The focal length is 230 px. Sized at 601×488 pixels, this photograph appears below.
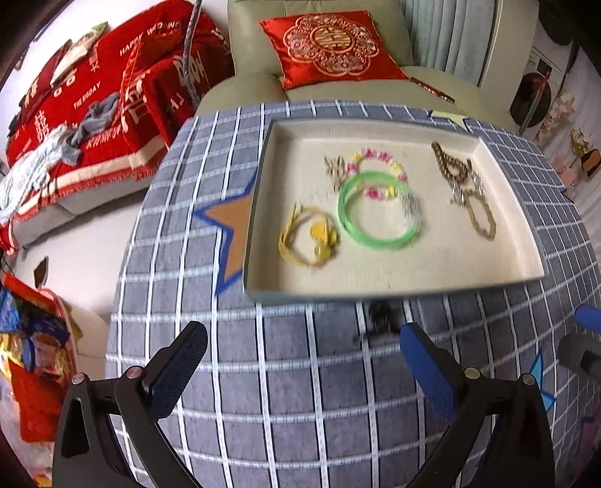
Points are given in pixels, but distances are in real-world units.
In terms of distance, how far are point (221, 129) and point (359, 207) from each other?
0.819ft

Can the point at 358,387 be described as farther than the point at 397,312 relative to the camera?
No

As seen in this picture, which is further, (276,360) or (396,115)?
(396,115)

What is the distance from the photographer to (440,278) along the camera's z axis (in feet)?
0.580

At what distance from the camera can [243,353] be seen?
16.6cm

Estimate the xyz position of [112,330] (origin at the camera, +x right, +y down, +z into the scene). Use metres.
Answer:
(-0.203, 0.078, 0.175)

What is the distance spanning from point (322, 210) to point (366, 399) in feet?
0.547

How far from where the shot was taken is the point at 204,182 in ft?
0.822

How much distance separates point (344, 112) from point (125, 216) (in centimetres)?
120.3

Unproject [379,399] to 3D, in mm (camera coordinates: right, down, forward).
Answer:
(57, 107, 143)

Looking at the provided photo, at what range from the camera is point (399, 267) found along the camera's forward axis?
0.603 ft

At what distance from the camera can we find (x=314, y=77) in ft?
1.774

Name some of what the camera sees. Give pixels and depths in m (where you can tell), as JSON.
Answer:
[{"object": "dark clip", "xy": [379, 319], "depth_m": 0.157}, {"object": "green bangle", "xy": [378, 214]}]

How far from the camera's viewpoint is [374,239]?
0.598 feet

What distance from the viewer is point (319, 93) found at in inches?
20.83

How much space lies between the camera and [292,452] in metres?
0.129

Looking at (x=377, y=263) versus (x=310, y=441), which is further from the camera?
(x=377, y=263)

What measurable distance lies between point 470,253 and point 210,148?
343mm
